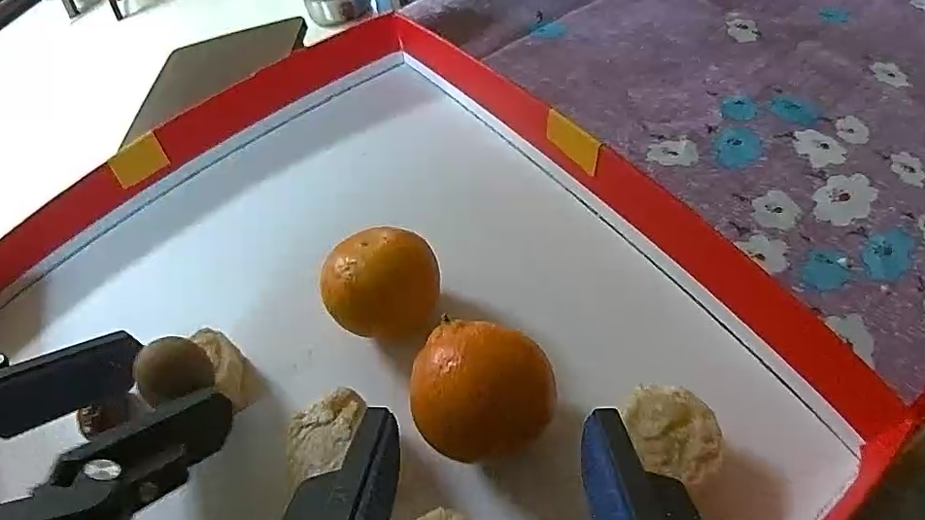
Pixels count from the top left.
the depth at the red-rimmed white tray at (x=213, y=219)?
~22.2 cm
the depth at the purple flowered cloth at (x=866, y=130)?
~21.3 cm
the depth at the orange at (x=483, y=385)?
~13.0 cm
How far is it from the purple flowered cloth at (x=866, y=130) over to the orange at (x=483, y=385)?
~20.4 cm
